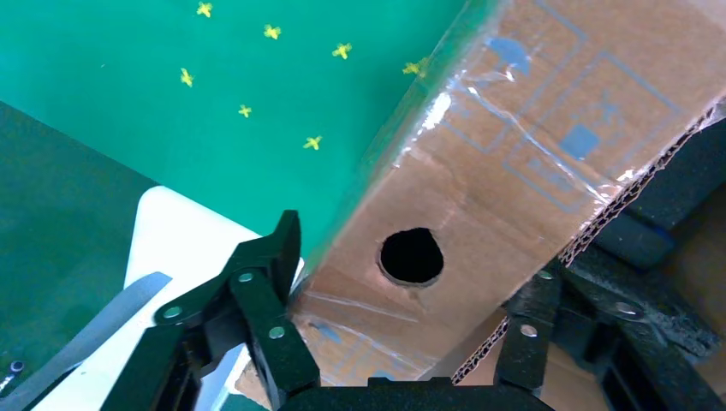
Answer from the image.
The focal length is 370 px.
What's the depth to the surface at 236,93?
In this image, the depth of the surface at 236,93 is roughly 356 mm.
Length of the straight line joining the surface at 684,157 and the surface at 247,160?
Taking depth into account, the surface at 684,157 and the surface at 247,160 are 424 mm apart.
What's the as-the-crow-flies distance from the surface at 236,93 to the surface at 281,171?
As the crow flies, the surface at 236,93 to the surface at 281,171 is 86 mm.
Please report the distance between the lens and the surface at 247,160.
The surface at 247,160 is at a depth of 389 mm.
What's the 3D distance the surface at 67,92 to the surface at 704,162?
The surface at 704,162 lies at a distance from the surface at 67,92 of about 640 mm.
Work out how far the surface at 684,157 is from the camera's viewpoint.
Seen from the camera, the surface at 684,157 lies at a depth of 347 mm.
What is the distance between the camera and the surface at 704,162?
The z-distance from the camera to the surface at 704,162 is 346 mm.
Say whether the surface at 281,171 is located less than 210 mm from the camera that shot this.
No.
